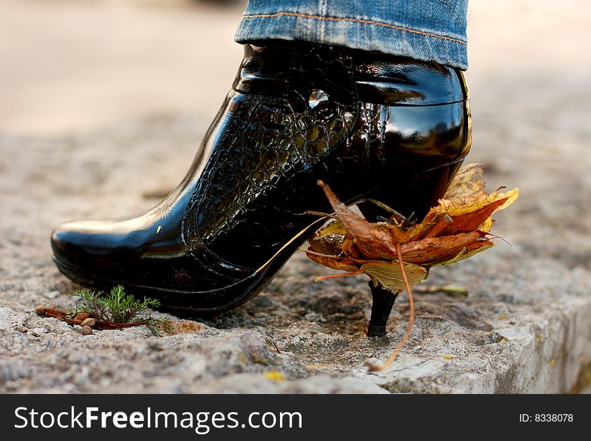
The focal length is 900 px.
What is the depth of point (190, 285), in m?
0.505
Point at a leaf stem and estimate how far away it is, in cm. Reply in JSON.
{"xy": [410, 320], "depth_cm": 45.3}
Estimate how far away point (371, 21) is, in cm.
44.9
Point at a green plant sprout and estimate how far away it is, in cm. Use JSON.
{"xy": [120, 309], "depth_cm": 49.8}
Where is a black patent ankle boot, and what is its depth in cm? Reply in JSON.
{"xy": [280, 174], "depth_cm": 47.6}
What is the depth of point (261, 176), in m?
0.480
